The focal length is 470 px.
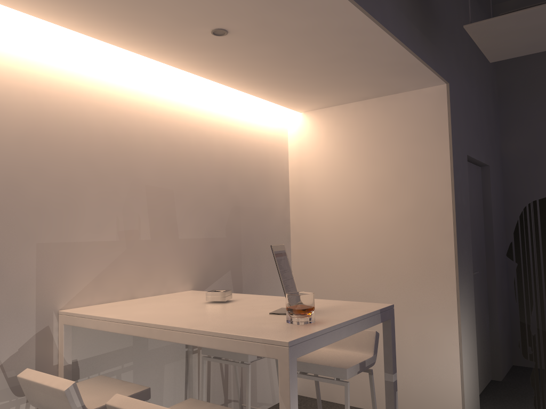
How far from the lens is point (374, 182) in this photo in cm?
397

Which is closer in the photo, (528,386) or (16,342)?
(16,342)

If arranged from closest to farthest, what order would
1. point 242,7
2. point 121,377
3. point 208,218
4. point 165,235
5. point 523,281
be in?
point 523,281 < point 242,7 < point 121,377 < point 165,235 < point 208,218

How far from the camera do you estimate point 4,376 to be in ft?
7.60

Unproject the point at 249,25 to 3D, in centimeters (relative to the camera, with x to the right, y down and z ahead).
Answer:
(-13, -96, 254)

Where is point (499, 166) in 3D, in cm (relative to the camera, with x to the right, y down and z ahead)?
(245, -41, 511)

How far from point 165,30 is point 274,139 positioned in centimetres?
187

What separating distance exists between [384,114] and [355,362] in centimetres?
213

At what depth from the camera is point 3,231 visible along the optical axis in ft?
7.71

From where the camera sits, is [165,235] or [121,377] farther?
[165,235]

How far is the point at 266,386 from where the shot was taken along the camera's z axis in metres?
4.01

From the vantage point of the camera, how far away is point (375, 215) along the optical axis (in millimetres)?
3951

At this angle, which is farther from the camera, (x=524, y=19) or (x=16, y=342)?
(x=524, y=19)

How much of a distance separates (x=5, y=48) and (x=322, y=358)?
2393mm

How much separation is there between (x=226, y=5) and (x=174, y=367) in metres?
2.30

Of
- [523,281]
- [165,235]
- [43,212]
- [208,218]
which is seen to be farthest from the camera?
[208,218]

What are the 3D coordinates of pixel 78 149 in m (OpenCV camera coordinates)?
(-1.12, -0.31, 2.71)

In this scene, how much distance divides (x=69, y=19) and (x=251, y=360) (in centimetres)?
218

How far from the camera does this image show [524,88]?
5.13 meters

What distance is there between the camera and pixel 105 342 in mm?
2779

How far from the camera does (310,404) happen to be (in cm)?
408

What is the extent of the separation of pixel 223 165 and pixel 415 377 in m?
2.24

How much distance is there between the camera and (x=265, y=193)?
4.15 m
